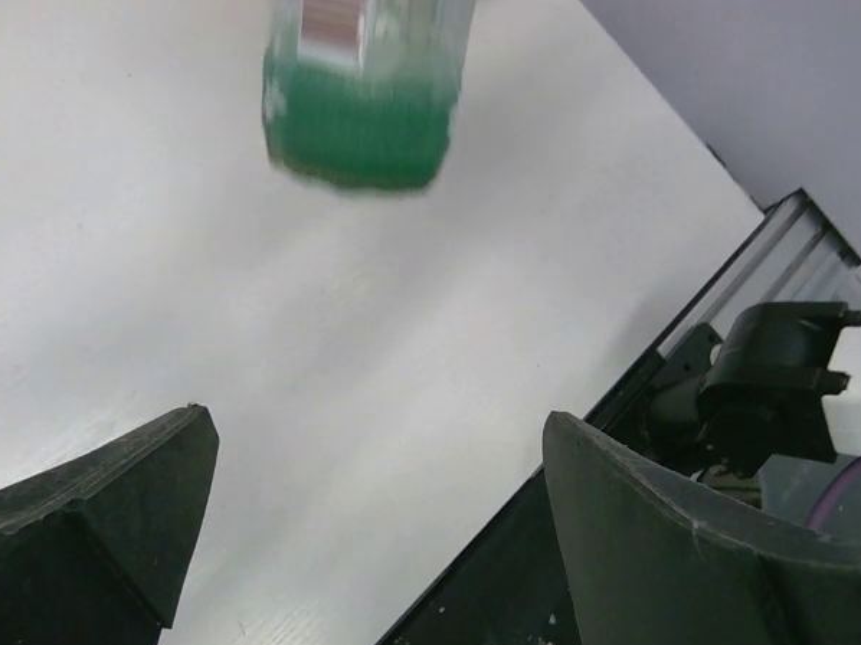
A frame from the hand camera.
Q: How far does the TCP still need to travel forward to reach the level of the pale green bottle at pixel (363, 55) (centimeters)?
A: roughly 8.9 centimeters
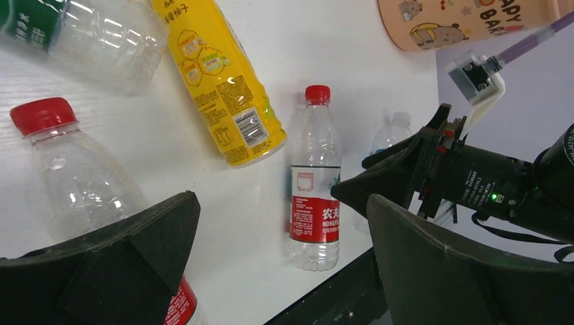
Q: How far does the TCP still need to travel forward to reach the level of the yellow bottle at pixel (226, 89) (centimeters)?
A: roughly 12.9 centimeters
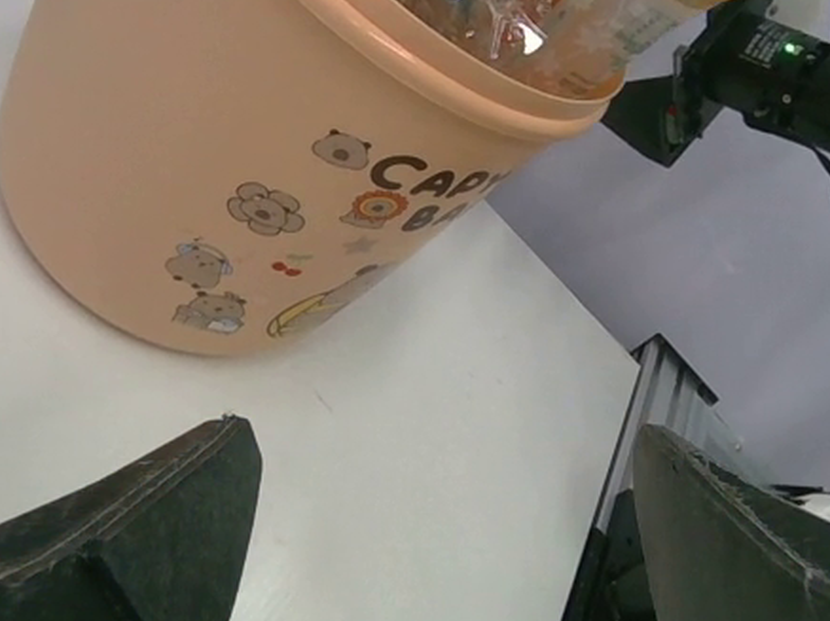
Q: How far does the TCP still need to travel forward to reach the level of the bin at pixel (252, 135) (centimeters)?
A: roughly 16.7 centimeters
